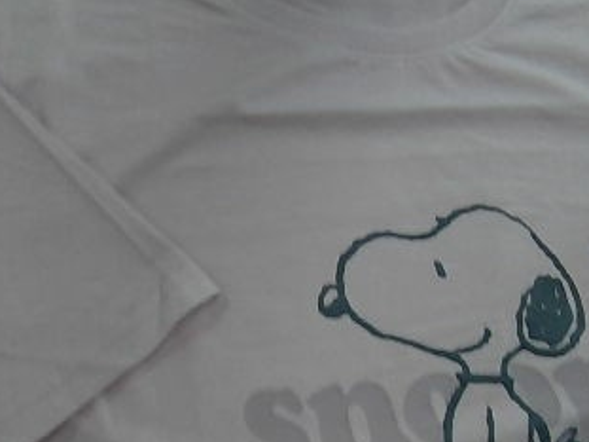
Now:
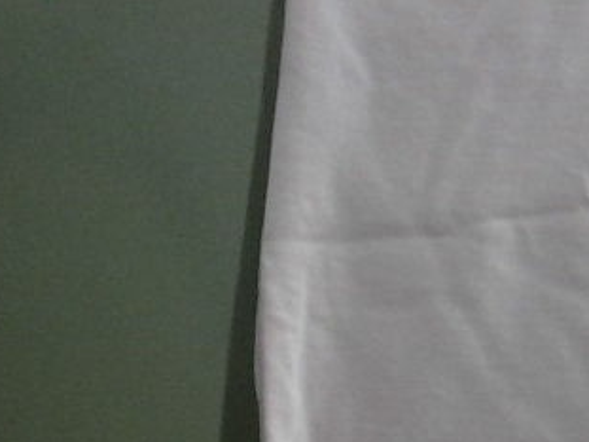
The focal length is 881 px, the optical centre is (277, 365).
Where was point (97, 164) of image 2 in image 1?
out of view
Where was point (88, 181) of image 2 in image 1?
out of view
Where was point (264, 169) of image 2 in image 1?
out of view
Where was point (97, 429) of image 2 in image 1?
out of view
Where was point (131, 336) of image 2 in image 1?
out of view
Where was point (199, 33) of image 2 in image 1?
out of view
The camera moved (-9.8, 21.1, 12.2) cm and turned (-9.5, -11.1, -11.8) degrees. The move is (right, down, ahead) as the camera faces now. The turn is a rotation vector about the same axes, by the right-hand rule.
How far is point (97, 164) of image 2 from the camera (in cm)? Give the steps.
Match in image 1: out of view, so can't triangulate
Depth by eye: about 17.7 cm
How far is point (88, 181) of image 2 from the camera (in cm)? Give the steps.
Match in image 1: out of view, so can't triangulate
Depth by eye: about 17.7 cm
